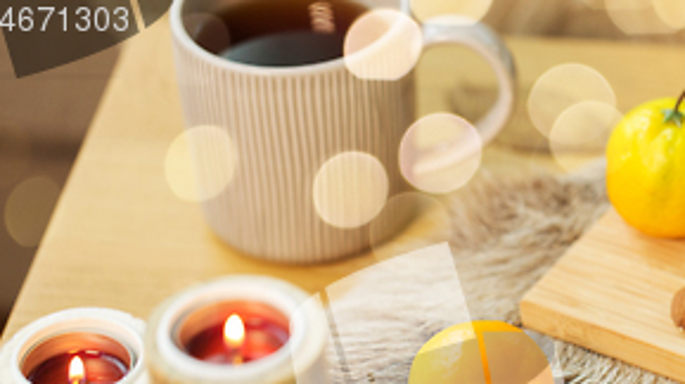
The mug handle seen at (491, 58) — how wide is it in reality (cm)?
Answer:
~3.6 cm.
